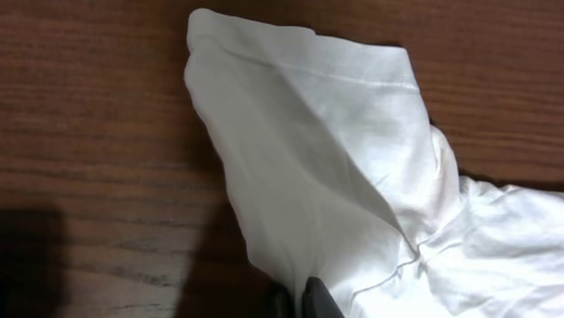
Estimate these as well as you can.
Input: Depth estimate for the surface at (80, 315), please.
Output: 18.0 cm
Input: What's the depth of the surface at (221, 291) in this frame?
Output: 19.0 cm
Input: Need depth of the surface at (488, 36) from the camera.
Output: 21.0 cm
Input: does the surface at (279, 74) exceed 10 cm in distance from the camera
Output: Yes
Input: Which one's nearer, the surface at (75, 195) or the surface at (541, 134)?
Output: The surface at (75, 195)
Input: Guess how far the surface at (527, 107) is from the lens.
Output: 21.6 cm
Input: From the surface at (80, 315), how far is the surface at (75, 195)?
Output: 6.1 cm
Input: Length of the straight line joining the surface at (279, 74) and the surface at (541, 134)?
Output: 17.2 cm
